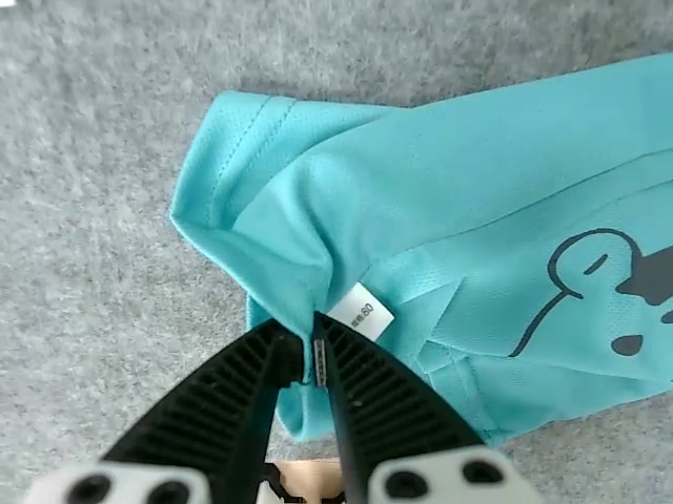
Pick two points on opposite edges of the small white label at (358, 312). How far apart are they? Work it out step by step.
Real size ≈ 1.8 cm
Endpoints: (342, 297), (380, 333)
Apparent size = √((380 - 342)² + (333 - 297)²) = 52 px
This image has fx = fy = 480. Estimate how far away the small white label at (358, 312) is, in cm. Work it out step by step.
Depth = focal length · real size / apparent size = 480 · 1.8 / 52 = 16.6 cm
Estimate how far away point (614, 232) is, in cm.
15.3
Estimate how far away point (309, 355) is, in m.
0.13
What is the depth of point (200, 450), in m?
0.08
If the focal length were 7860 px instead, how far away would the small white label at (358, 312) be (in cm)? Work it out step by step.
Depth = focal length · real size / apparent size = 7860 · 1.8 / 52 = 272.1 cm
